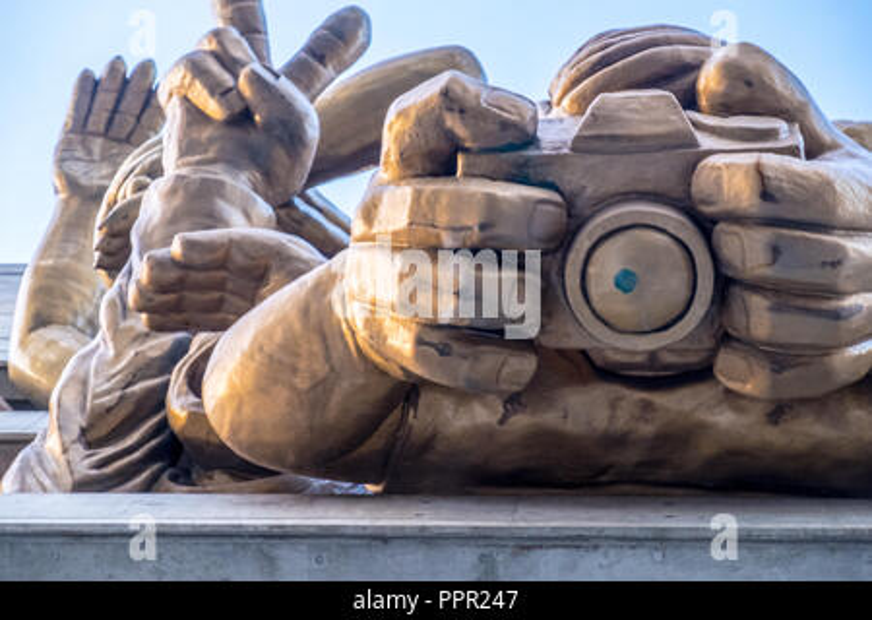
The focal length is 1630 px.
> Let's figure out how wide the sculpted camera at (632,227) is. I need it in m. Tell me briefly.
Somewhere near 0.73 meters.
> Determine the physical width of the camera lens at (640,276). I need it in m. Tell me briefly.
It measures about 0.32 meters.
> Depth estimate for the camera lens at (640,276), please. I need it in m. Tell me briefly.
Approximately 3.40 meters.
